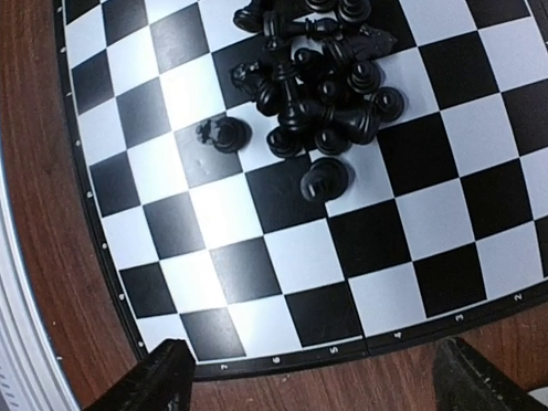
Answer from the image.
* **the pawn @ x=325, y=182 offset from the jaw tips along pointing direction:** 8.4 cm.
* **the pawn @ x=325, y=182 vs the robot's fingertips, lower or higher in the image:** Higher.
